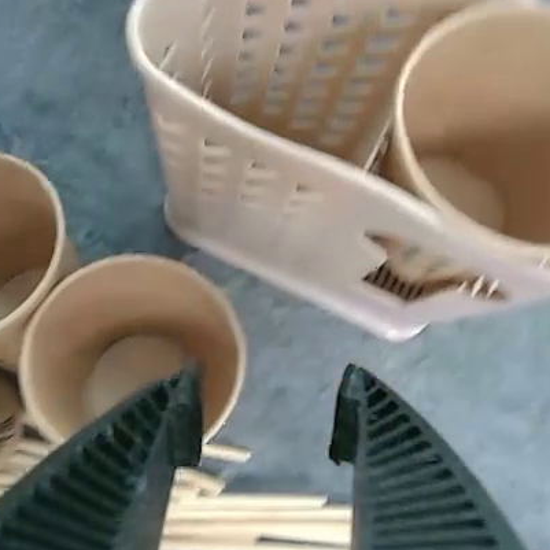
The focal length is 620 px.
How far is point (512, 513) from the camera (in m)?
0.293
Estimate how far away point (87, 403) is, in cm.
28.1
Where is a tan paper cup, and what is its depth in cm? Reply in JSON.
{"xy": [124, 320], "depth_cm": 27.4}
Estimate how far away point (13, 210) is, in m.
0.249
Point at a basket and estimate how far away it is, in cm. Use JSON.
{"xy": [270, 45], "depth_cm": 24.4}
